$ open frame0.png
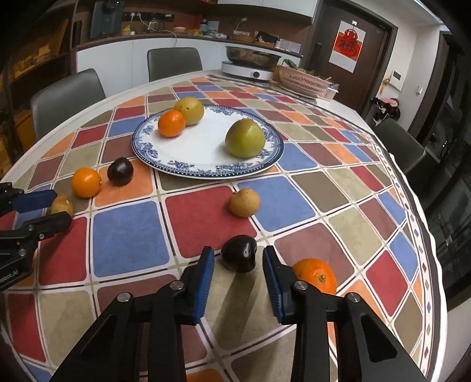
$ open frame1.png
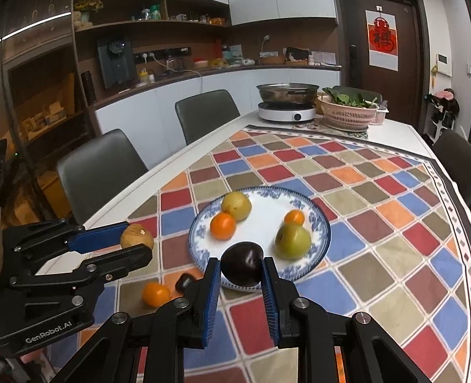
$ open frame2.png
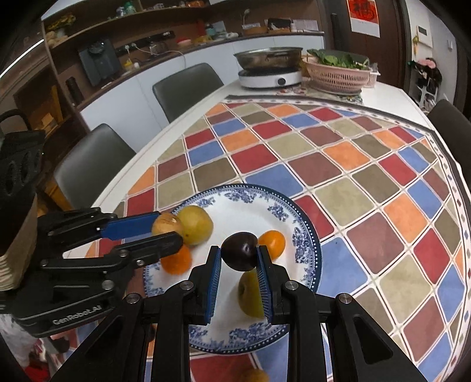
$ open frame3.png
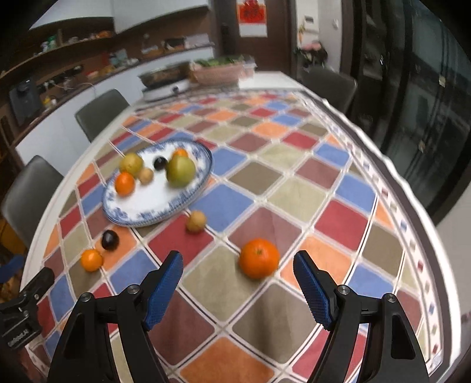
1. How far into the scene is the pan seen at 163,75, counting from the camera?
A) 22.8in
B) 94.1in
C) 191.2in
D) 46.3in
A
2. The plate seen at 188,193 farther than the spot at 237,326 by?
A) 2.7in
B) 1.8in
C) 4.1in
C
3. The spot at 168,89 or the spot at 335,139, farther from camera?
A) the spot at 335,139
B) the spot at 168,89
B
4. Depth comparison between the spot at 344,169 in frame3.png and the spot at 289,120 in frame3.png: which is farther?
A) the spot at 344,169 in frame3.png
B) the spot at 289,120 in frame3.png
B
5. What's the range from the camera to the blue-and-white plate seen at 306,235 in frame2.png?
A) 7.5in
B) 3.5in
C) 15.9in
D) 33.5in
A
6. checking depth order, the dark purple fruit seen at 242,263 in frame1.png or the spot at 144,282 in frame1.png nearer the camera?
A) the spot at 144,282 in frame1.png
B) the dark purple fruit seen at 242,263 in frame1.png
B
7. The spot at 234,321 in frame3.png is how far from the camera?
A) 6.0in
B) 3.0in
A
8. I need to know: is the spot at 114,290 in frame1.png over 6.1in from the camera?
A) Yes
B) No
A
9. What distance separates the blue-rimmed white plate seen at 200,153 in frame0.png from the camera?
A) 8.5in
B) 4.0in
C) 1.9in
A
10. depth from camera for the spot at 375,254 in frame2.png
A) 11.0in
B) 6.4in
B
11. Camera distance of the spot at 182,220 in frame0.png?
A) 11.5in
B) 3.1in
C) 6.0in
C
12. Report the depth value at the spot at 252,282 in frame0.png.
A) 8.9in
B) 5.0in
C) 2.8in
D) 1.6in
B
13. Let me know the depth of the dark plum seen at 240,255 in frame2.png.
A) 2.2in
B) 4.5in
B
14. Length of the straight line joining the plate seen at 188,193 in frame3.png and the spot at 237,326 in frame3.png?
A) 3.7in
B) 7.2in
B
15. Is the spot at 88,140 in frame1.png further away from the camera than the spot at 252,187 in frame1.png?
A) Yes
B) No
A
